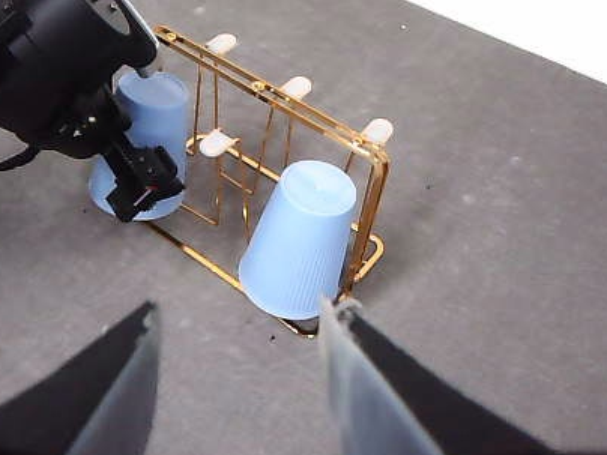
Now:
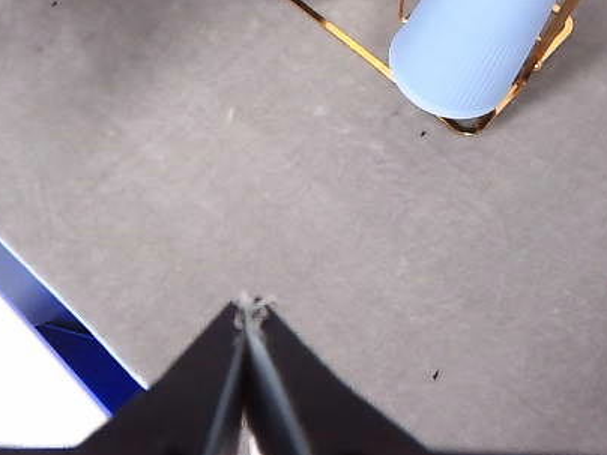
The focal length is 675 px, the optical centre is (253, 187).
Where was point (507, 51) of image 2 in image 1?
[322, 260]
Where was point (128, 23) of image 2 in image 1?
[13, 257]
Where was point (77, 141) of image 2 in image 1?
out of view
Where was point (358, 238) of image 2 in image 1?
[221, 435]
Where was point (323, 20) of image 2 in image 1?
[184, 246]
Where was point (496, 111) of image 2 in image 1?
hidden
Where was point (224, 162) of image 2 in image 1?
hidden
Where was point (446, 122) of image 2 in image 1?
[289, 325]
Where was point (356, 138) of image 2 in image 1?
[216, 345]
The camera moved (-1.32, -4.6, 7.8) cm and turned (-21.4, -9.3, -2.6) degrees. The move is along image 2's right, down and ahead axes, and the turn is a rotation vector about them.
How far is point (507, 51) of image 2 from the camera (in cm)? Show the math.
Match in image 1: (322, 260)
Lens distortion: small
Corrected for the turn = (322, 260) rotated by (21.4, 9.3, 2.6) degrees = (443, 7)
Shift in x = 443 - 507 = -64 px
Pixels from centre = 443 - 253 = 190 px
Depth = (focal length * move right - pixels from centre * move ahead) / shift = (675 * (-1.32) - 190 * 7.8) / (-64) = (-891 - 1482) / (-64) = -2373 / (-64) = 37.1 cm
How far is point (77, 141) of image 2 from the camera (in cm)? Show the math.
Match in image 1: out of view, so can't triangulate
Estimated depth ≈ 48.5 cm
